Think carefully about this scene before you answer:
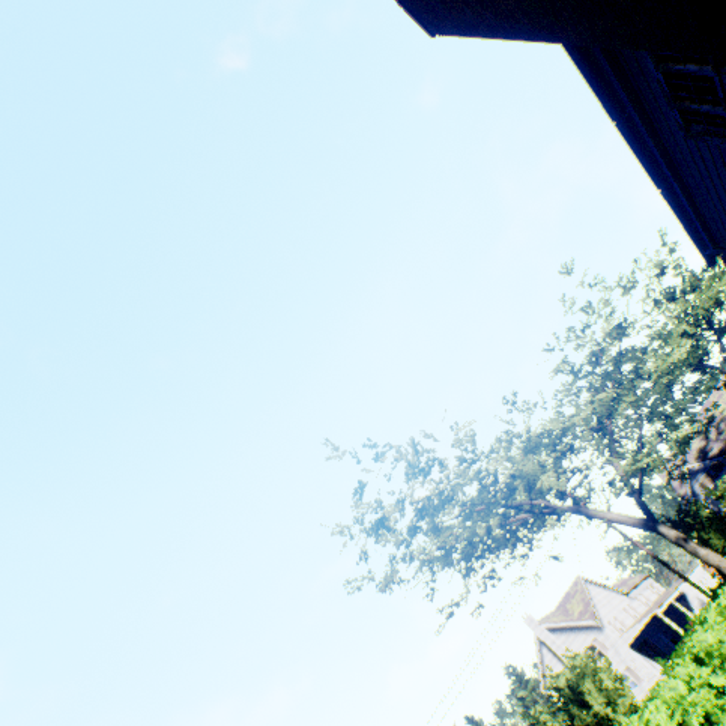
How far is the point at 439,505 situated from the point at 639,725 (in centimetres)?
894

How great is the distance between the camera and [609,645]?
144ft

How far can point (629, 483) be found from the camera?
1529 centimetres

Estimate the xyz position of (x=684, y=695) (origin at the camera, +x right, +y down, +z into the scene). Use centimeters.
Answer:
(564, 583, 762)

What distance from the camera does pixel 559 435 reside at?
59.6ft

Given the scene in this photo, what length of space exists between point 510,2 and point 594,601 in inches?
2264

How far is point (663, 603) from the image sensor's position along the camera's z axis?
142ft

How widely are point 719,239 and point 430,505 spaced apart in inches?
429

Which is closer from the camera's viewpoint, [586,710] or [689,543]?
[689,543]

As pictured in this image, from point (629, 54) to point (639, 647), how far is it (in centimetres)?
5504

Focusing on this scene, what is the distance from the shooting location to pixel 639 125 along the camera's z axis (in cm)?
744

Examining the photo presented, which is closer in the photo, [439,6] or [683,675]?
[439,6]

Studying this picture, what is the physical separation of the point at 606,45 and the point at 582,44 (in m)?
0.28

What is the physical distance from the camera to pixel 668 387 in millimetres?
15643

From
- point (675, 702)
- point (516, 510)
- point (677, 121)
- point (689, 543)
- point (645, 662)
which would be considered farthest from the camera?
point (645, 662)

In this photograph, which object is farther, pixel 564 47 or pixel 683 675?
pixel 683 675

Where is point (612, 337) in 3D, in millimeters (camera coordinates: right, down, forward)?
(9972, -860, 18714)

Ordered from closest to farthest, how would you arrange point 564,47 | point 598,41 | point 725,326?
1. point 598,41
2. point 564,47
3. point 725,326

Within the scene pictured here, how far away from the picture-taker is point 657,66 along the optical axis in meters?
6.10

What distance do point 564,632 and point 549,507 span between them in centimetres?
3944

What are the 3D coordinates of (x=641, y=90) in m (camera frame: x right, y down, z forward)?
(3.89, -3.70, 6.84)

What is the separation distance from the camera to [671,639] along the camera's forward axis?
44.2 meters

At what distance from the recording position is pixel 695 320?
118 ft
